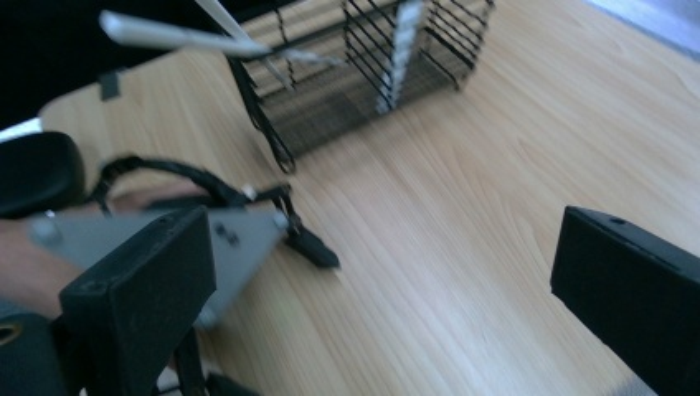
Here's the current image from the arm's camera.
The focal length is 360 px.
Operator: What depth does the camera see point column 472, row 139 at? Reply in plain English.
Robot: Its depth is about 13in.
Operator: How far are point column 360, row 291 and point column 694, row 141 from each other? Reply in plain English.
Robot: roughly 12in
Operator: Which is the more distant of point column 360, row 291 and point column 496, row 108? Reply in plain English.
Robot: That's point column 496, row 108.
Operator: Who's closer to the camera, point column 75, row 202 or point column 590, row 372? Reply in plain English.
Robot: Point column 590, row 372 is in front.
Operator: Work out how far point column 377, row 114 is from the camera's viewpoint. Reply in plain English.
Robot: Depth: 14in.
